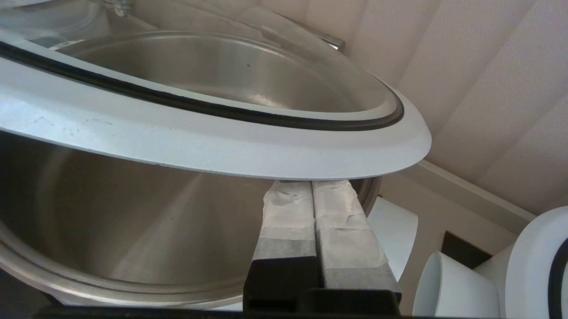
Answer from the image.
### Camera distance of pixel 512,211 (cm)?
Approximately 35.0 cm.

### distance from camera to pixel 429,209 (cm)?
Approximately 36.3 cm.

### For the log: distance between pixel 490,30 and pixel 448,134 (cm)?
Approximately 12.5 cm.

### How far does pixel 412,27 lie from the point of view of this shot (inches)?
Approximately 12.4 in.

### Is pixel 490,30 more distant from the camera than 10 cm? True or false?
True.

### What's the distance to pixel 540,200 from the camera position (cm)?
Approximately 34.2 cm.

